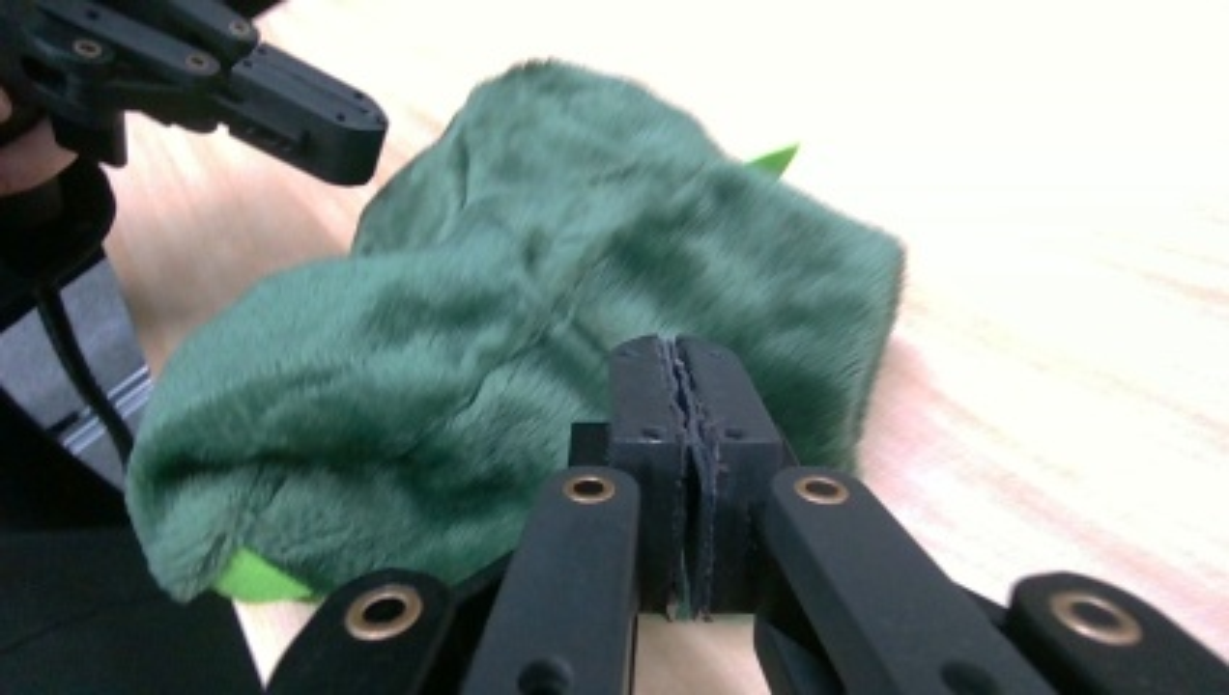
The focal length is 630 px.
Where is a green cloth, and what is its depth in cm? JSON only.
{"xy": [369, 401], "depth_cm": 9.6}
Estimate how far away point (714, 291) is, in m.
0.11
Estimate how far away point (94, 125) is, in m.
0.17
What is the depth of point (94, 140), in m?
0.18
